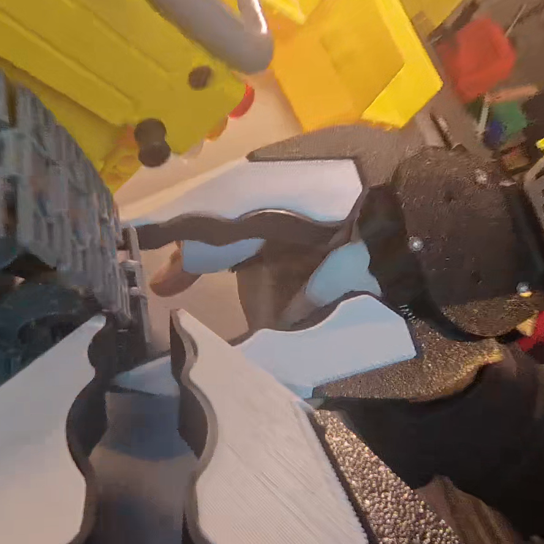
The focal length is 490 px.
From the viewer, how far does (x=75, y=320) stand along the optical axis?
0.130 m

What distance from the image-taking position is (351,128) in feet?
0.674

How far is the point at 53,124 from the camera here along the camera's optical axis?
104 mm

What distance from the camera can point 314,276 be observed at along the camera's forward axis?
210 millimetres

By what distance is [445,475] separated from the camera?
37.3 centimetres

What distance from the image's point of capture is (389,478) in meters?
0.084

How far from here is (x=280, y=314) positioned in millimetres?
225

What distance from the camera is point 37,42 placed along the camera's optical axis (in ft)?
0.305

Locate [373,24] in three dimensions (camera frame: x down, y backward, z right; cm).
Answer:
(-20.2, -51.3, 7.4)

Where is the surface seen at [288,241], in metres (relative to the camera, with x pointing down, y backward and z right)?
(-0.009, -0.193, 0.003)

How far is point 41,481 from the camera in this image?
0.225 ft
